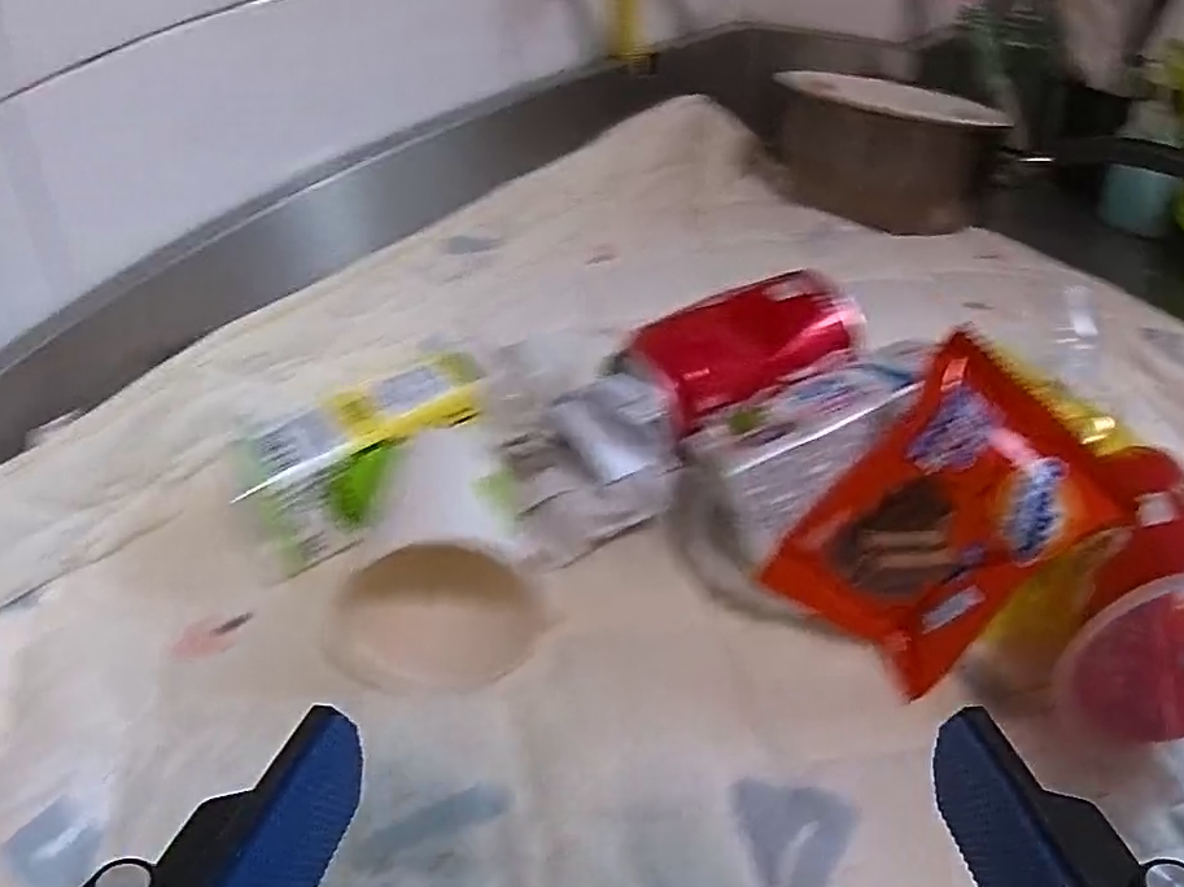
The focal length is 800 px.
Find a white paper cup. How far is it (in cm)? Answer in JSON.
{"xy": [435, 606], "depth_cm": 30.0}
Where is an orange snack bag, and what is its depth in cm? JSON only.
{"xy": [975, 484], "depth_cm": 22.8}
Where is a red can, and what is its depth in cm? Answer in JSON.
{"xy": [738, 342], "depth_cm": 33.4}
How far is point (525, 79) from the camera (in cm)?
49.7
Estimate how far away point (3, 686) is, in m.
0.256
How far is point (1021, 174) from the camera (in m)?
0.664
